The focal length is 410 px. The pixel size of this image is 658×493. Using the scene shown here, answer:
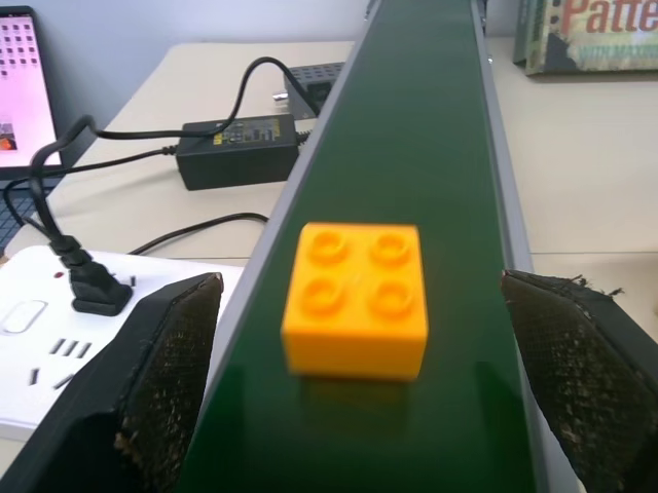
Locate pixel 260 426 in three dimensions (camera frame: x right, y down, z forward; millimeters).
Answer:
(-16, 43, 98)

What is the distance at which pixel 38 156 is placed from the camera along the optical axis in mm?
182

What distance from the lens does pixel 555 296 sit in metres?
0.076

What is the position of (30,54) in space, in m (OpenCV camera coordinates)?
(-0.416, -0.270, 0.561)

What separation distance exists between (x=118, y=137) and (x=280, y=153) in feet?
0.365

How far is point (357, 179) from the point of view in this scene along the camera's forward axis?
177 mm

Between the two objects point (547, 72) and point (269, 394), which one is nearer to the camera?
point (269, 394)

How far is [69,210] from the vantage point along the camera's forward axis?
0.304 m

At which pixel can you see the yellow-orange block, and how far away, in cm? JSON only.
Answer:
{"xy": [355, 298], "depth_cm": 9.8}

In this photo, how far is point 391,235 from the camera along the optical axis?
110mm

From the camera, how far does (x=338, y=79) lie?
0.874ft

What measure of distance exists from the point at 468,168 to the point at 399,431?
0.406 ft

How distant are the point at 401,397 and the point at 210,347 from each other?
49mm

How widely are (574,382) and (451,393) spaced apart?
3.7 centimetres

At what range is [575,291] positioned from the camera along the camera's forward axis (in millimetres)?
75

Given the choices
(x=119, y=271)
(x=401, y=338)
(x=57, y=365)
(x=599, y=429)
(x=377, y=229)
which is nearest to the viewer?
(x=599, y=429)

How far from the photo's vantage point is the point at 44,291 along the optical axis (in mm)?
209

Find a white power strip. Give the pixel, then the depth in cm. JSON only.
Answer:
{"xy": [42, 339], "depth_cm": 18.7}

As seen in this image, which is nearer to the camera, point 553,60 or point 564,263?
point 564,263
